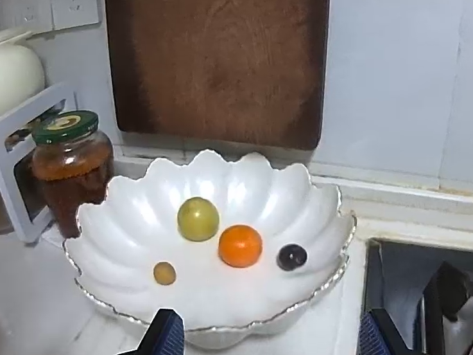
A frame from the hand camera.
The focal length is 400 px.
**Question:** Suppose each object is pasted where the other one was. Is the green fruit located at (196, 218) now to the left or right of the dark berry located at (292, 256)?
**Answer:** Right.

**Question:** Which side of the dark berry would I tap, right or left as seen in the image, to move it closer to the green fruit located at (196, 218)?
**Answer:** Right.

